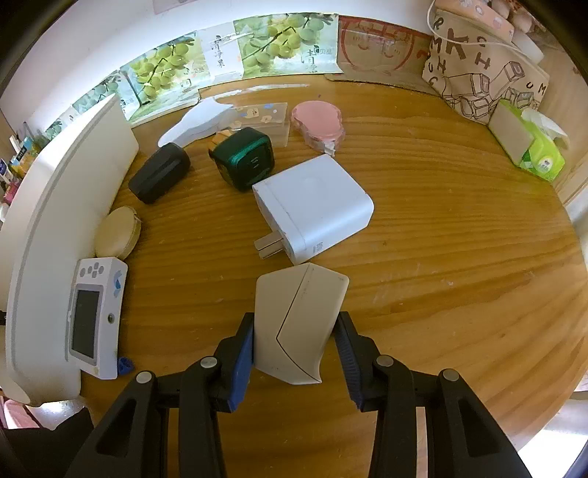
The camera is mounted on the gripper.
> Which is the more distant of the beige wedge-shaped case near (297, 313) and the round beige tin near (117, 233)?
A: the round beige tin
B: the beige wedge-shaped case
A
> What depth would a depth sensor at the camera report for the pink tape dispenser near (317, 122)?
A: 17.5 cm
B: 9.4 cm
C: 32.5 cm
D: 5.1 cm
A
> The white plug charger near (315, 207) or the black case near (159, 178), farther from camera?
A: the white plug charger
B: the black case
B
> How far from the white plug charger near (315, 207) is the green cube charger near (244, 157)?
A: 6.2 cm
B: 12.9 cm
A
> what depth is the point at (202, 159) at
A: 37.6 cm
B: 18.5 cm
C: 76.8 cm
B
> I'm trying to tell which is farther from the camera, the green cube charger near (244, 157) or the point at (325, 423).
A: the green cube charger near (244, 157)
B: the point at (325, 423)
A
